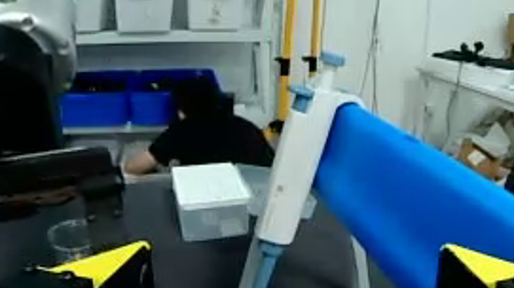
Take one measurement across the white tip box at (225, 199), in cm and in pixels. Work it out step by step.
Physical size ≈ 10.8 cm
Opposite edges: (178, 205), (253, 197)
Apparent size = sqrt((253 - 178)^2 + (205 - 197)^2) = 75 px
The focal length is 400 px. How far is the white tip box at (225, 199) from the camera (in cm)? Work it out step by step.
Distance from the camera = focal length * physical size / apparent size = 400 * 10.8 / 75 = 57.6 cm
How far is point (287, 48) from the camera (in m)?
1.786
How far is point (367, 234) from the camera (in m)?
0.216
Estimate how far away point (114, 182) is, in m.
0.197
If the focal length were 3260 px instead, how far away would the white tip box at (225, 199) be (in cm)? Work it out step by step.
Distance from the camera = focal length * physical size / apparent size = 3260 * 10.8 / 75 = 469.4 cm
